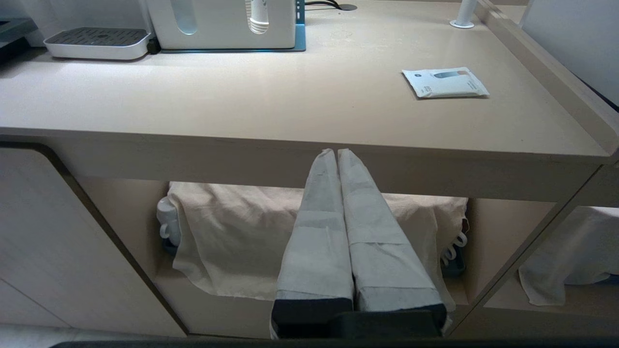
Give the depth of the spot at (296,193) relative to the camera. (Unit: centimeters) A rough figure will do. 78 centimeters
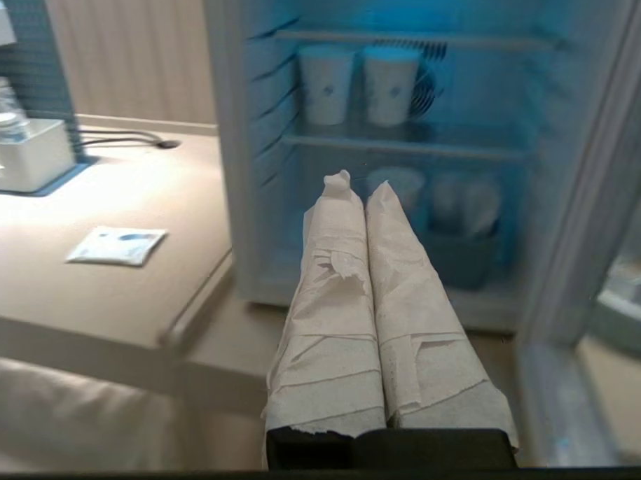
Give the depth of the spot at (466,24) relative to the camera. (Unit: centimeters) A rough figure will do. 57 centimeters
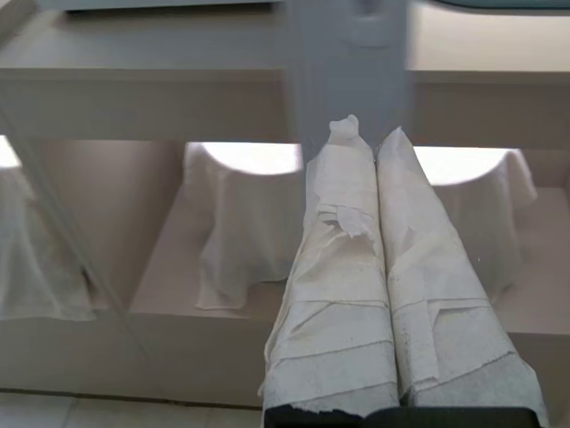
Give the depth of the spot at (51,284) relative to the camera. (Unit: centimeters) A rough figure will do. 94 centimeters
